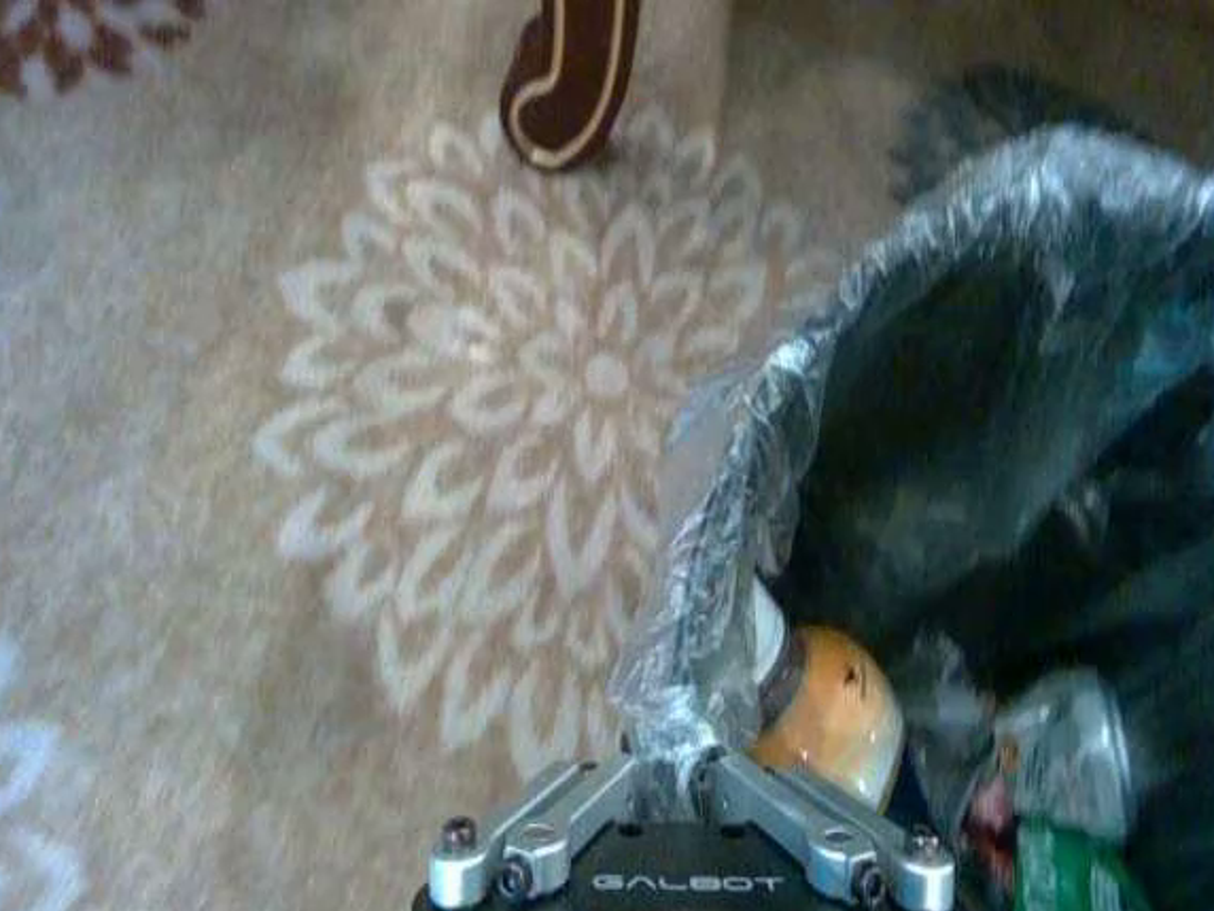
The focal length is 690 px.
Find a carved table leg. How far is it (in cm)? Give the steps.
Location: (563, 94)
Opposite edges: (512, 62), (622, 94)
Size in the image = sqrt((622 - 512)**2 + (94 - 62)**2) = 115 px
Actual size ~ 9.5 cm
Distance from the camera = focal length * actual size / size in the image = 690 * 9.5 / 115 = 57.0 cm
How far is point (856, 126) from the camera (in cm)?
67.7
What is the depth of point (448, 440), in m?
0.482
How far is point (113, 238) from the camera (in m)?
0.490
